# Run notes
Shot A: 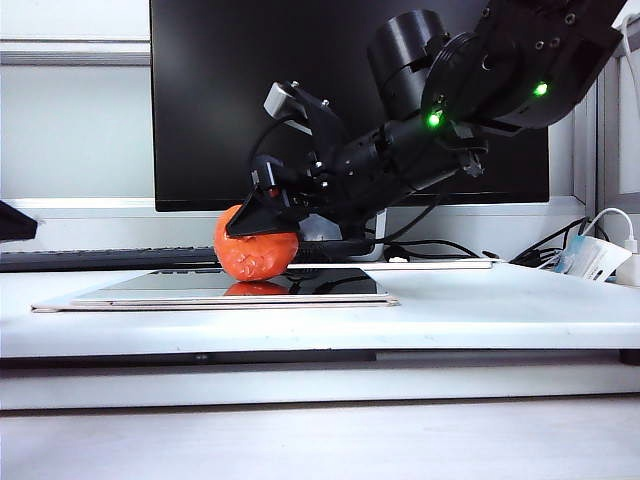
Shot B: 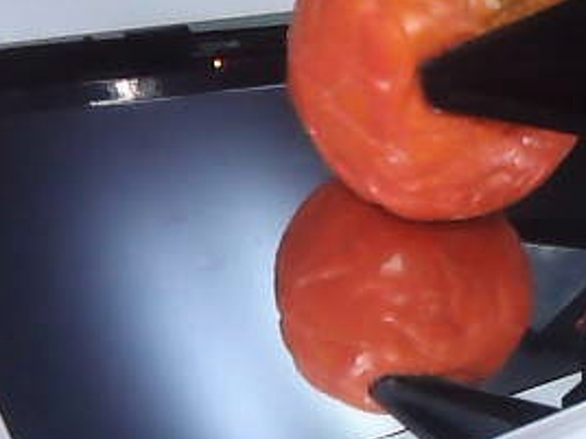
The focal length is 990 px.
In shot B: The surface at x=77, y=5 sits 368 mm from the camera.
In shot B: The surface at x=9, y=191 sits 268 mm from the camera.
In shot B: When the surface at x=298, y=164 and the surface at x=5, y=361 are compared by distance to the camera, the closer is the surface at x=5, y=361.
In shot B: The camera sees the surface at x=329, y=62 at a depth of 234 mm.
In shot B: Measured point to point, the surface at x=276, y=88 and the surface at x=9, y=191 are 93 mm apart.
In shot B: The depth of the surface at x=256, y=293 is 240 mm.
